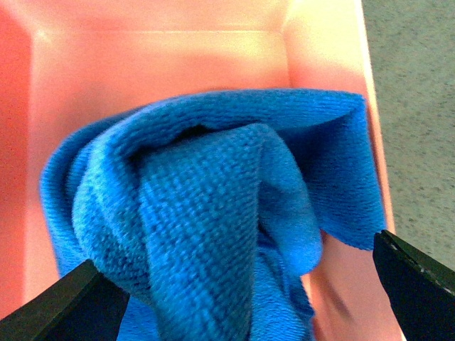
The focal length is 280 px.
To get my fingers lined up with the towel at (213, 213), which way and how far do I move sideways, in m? Left 0.011m.
